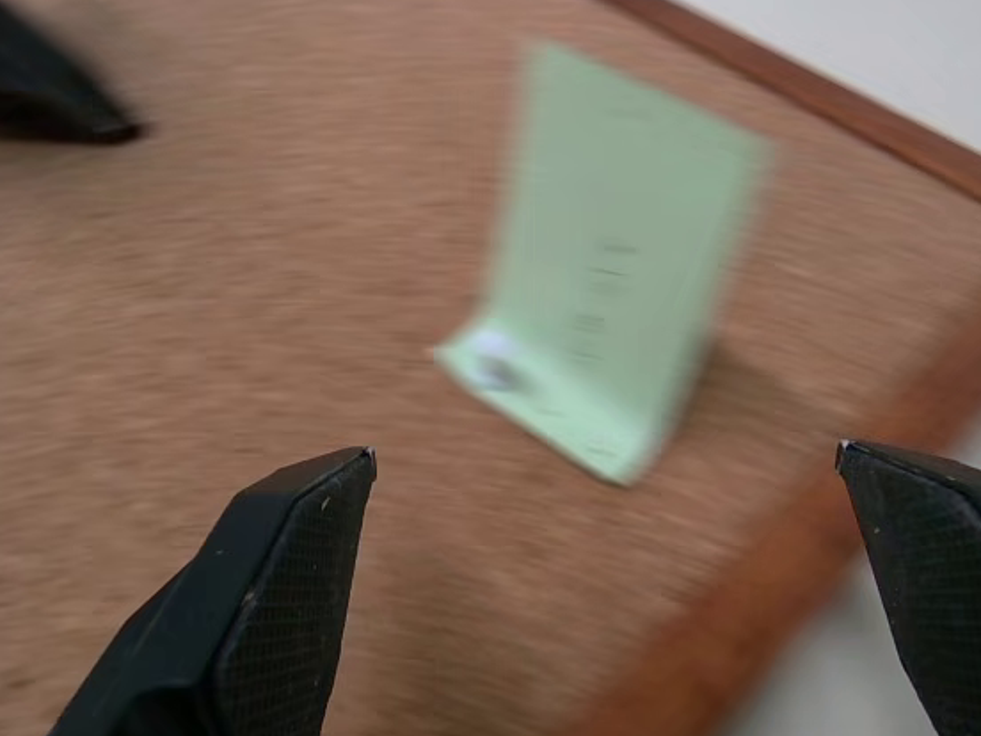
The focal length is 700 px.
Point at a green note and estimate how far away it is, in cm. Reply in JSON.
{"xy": [585, 342], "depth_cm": 14.9}
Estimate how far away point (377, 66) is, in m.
0.228
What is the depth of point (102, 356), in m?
0.156
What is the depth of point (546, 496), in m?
0.139
